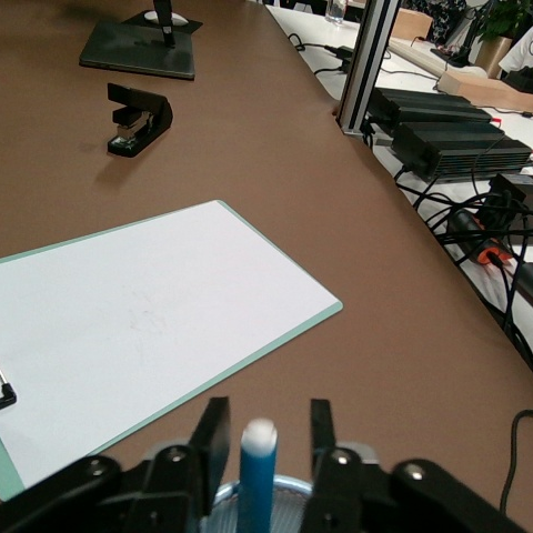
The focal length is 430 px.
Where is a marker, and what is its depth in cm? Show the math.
Position in the image: (259, 472)
Opposite edges: (240, 475), (273, 477)
Apparent size = √((273 - 240)² + (477 - 475)²) = 33 px
True size ≈ 1.3 cm
Depth = focal length · true size / apparent size = 430 · 1.3 / 33 = 16.9 cm
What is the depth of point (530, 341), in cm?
47.3
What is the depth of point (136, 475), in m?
0.118
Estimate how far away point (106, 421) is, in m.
0.297
